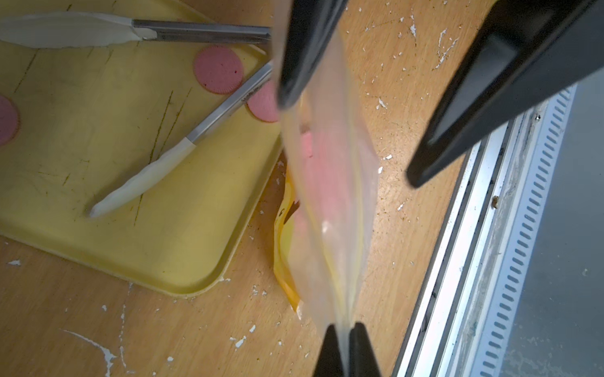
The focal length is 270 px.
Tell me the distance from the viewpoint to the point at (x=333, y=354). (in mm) 74 mm
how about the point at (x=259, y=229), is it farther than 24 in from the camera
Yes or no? No
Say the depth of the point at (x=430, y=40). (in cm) 31.4 cm
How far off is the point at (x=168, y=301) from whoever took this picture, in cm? 25.8 cm
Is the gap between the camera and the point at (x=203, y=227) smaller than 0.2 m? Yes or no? No
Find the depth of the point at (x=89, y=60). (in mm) 261 mm
